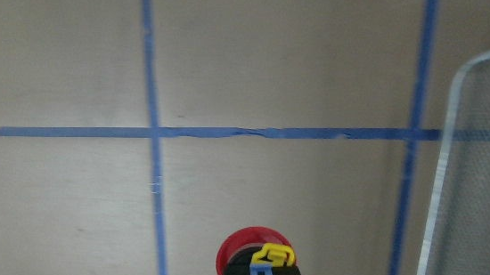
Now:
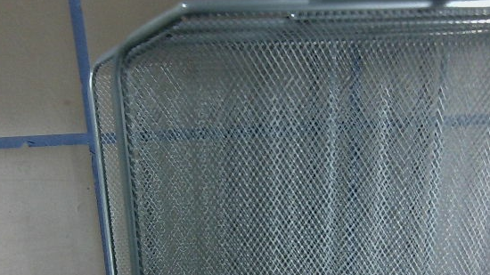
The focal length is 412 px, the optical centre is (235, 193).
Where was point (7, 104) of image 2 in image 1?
[333, 96]
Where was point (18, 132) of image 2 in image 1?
[337, 123]
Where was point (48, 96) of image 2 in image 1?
[376, 90]
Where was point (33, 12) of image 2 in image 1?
[381, 4]
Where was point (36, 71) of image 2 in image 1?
[370, 64]
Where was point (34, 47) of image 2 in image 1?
[374, 39]
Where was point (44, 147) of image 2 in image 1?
[359, 140]
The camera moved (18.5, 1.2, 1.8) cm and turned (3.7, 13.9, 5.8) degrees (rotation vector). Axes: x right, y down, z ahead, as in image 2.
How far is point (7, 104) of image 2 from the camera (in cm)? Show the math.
Same point in image 1: (333, 96)
Lens distortion: small
Corrected for the turn = (333, 96) rotated by (-3.7, -13.9, -5.8) degrees = (222, 122)
Disparity in x = 222 - 7 = 215 px
Pixels from centre = 222 - 235 = -13 px
Depth = (focal length * move right - pixels from centre * move ahead) / disparity = (412 * 18.5 - (-13) * 1.8) / 215 = (7622 - (-23.4)) / 215 = 7645.4 / 215 = 35.6 cm
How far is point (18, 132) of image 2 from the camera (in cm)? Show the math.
Same point in image 1: (337, 123)
Lens distortion: small
Corrected for the turn = (337, 123) rotated by (-3.7, -13.9, -5.8) degrees = (229, 147)
Disparity in x = 229 - 18 = 211 px
Pixels from centre = 229 - 235 = -6 px
Depth = (focal length * move right - pixels from centre * move ahead) / disparity = (412 * 18.5 - (-6) * 1.8) / 211 = (7622 - (-10.8)) / 211 = 7632.8 / 211 = 36.2 cm
